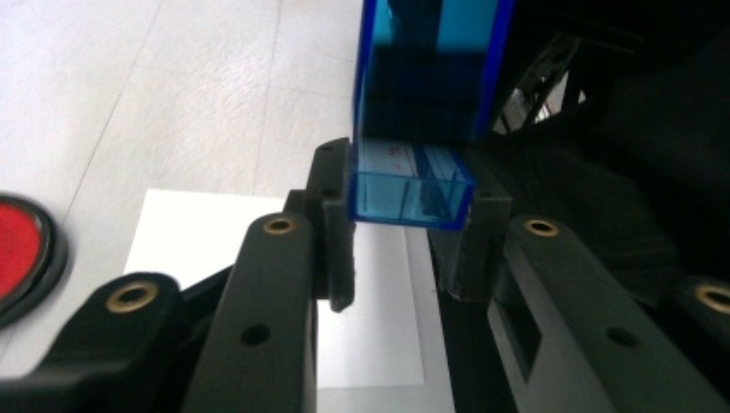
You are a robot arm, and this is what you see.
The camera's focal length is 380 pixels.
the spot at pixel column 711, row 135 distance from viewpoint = 0.25 meters.
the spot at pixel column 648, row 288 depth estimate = 0.23 meters.
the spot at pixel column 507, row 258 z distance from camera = 0.08 meters.
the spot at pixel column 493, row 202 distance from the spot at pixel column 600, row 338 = 0.04 meters.
